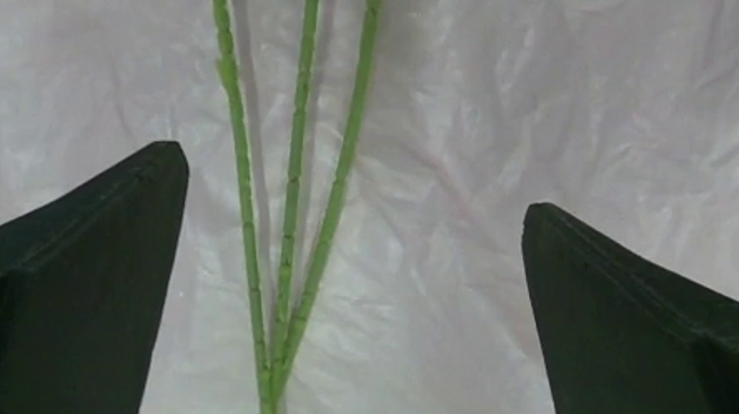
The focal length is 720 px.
### The paper at 713,12, left of the hand or right of it?
Right

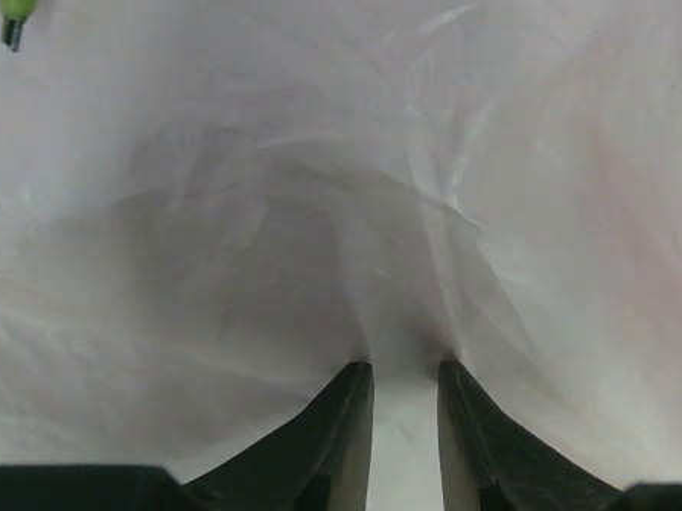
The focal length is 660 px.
### The paper at 612,154, left of the hand or right of it?
Right

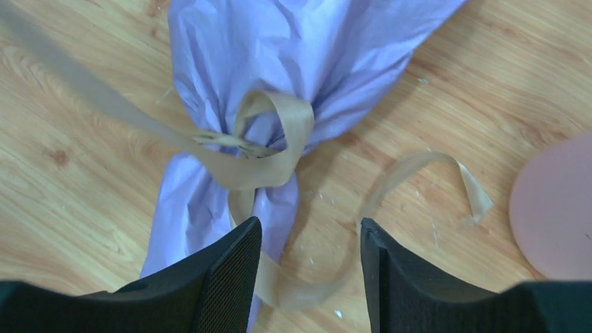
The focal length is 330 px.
### The tan ribbon at 265,166, left of the hand or right of it?
Left

